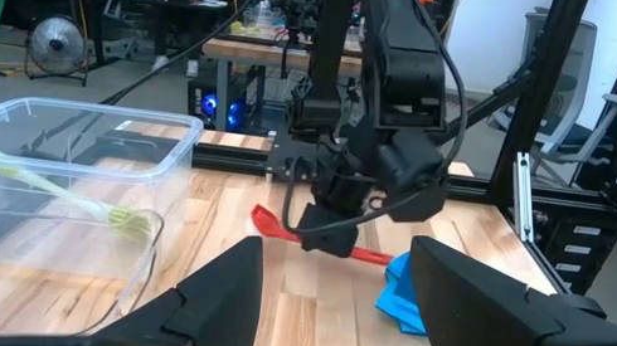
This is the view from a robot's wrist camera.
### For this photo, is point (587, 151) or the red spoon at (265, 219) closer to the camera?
The red spoon at (265, 219).

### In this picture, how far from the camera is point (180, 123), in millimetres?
528 millimetres.

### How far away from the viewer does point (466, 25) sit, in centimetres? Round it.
379 centimetres.

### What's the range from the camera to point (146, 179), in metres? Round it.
0.38 metres.

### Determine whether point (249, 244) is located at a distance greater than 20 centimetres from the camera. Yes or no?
No.

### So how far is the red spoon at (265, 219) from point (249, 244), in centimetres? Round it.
48 centimetres.

